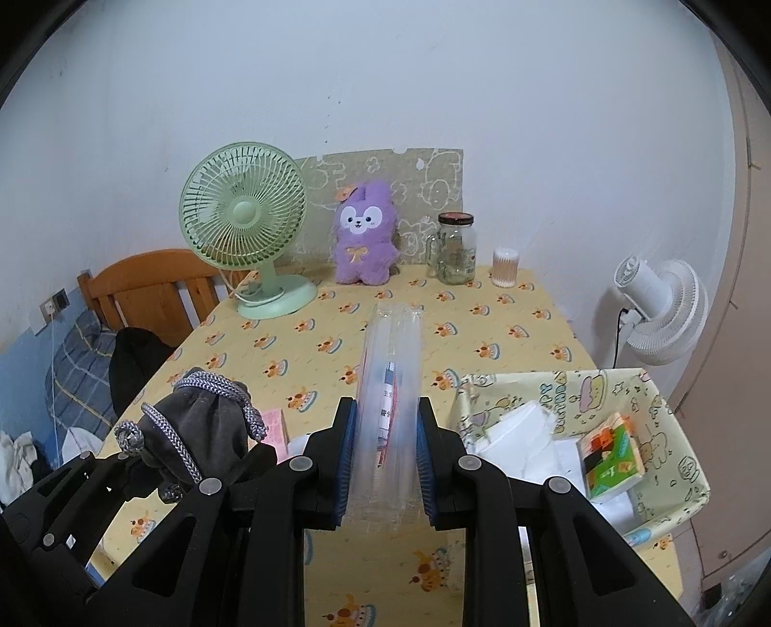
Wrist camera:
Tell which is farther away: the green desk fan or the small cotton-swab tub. the small cotton-swab tub
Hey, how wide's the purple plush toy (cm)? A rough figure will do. 12cm
